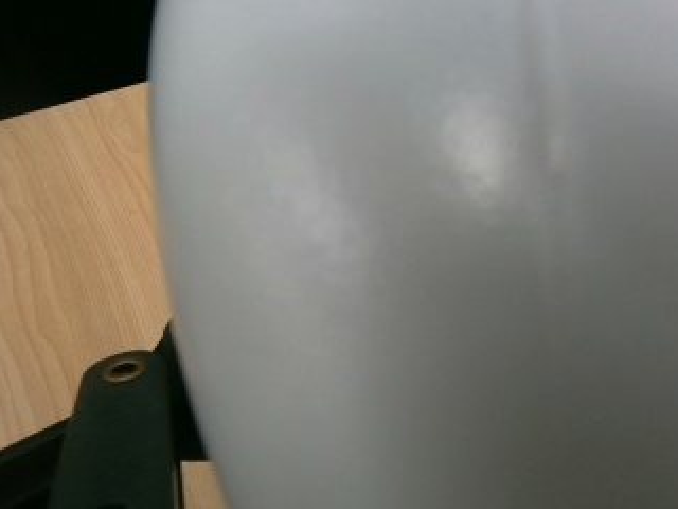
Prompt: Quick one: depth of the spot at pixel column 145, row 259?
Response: About 13.7 in

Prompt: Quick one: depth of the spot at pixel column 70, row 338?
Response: About 12.1 in

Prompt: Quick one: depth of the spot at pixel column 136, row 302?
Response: About 12.8 in

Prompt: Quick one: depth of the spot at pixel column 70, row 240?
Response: About 14.1 in

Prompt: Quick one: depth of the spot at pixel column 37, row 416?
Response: About 10.8 in

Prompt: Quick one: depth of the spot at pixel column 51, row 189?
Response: About 15.4 in

